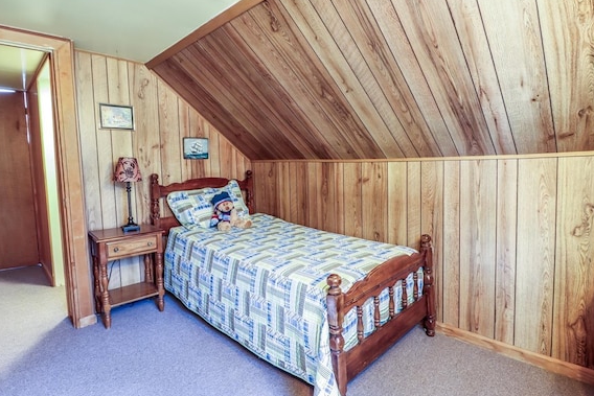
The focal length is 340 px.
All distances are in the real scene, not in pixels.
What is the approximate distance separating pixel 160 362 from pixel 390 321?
148 centimetres

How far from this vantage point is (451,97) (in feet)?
6.35

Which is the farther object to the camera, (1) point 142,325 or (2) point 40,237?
(2) point 40,237

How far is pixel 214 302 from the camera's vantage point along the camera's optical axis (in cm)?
251

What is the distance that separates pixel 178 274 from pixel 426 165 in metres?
2.21

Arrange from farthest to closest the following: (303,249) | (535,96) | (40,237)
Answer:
(40,237) → (303,249) → (535,96)

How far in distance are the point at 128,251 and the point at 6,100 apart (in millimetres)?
2897

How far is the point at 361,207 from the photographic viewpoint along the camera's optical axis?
117 inches

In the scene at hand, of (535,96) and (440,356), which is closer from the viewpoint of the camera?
(535,96)

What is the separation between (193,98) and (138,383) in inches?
96.5

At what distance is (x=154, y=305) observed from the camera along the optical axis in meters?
3.12

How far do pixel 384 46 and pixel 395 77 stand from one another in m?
0.22

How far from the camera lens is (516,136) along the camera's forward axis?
1.97 metres

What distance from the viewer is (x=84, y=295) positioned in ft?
9.00

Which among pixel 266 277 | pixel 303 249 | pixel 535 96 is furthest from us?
pixel 303 249

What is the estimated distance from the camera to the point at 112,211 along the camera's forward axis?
10.3ft

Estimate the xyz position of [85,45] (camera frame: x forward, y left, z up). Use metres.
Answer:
(2.75, 1.68, 1.22)

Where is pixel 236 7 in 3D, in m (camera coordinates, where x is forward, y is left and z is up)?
(2.05, 0.36, 1.15)

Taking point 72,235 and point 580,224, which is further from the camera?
point 72,235

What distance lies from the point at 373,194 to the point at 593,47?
1692mm

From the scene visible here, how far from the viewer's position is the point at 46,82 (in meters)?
3.25

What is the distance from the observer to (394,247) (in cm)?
244

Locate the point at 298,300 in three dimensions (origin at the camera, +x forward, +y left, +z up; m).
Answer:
(1.90, -0.01, -0.56)
